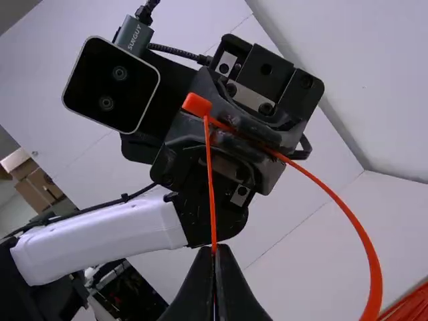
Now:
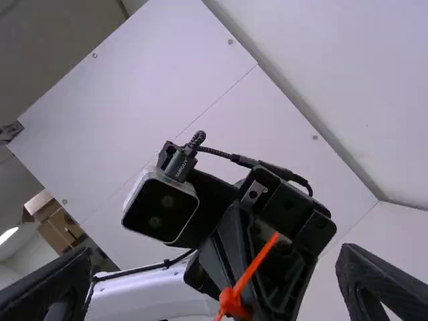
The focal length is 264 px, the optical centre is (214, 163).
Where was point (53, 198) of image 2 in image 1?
[29, 158]
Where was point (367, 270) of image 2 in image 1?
on the gripper
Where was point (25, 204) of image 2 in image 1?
[1, 161]
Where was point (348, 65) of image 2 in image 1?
[350, 15]
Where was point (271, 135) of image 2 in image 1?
hidden
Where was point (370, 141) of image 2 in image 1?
[363, 105]
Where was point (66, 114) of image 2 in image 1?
[34, 55]
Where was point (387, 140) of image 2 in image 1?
[381, 104]
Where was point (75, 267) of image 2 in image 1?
on the gripper
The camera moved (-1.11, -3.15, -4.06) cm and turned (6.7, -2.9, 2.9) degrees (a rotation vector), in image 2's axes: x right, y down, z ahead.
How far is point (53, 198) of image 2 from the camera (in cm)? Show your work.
Same point in image 1: (29, 158)
Lens distortion: small
Corrected for the turn = (29, 158) rotated by (-6.7, 2.9, -2.9) degrees = (48, 197)
Disparity in x = 48 - 53 = -5 px, too small to triangulate
Depth ≈ 255.7 cm
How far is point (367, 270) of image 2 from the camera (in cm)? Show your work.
Same point in image 1: it moves with the camera, so can't triangulate
Depth ≈ 7.6 cm
